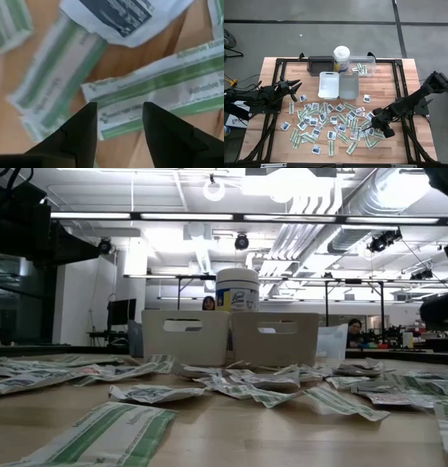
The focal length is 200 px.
Query: To line the hand up with the green strip at (174,89), how far left or right, and how far up or down?
1: right: 2.7 cm / up: 0.9 cm
2: left: 2.7 cm / up: 0.9 cm
Result: 1: right: 2.7 cm / up: 0.9 cm
Query: To line the hand up with the dark-marked sachet at (131,0), how far left or right, and how far up or down?
1: right: 0.4 cm / down: 5.5 cm
2: right: 0.4 cm / up: 5.5 cm
Result: 2: right: 0.4 cm / up: 5.5 cm
Query: At what distance from the camera does the dark-marked sachet at (131,0) appear?
1: 6.4 cm
2: 10.7 cm
Result: 2: 10.7 cm
